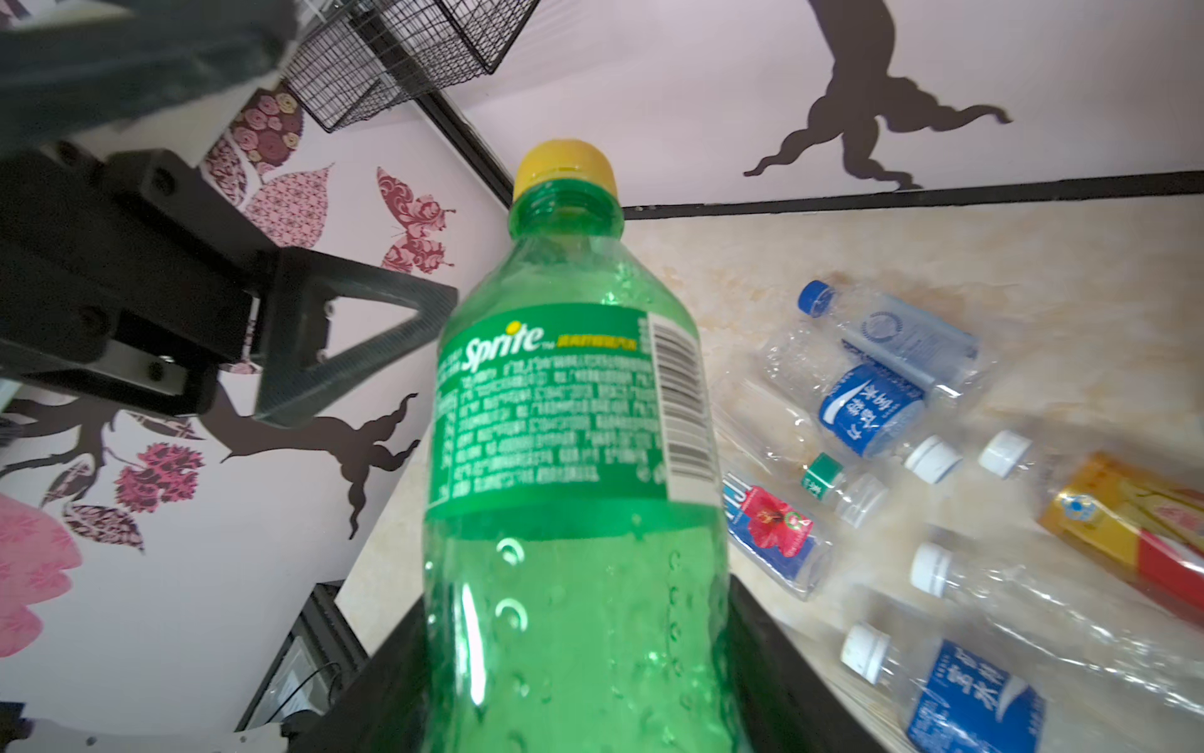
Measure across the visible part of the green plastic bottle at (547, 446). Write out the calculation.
Real span ~ 5.1 cm
Edge pixels: (432, 446), (713, 446)
Apparent span = 713 - 432 = 281 px
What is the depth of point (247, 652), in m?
0.65
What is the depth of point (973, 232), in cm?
40.8
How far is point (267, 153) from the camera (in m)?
0.57
